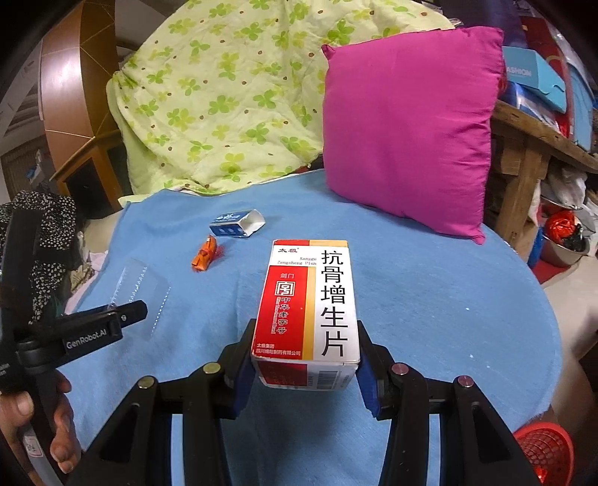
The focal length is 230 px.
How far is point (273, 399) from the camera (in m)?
0.192
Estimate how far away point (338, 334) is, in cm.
9.6
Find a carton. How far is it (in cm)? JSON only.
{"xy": [236, 223], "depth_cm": 39.5}
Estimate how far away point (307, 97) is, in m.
0.671
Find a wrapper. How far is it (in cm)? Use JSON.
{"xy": [206, 254], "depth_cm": 37.9}
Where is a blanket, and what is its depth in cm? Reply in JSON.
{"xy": [430, 299], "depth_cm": 25.2}
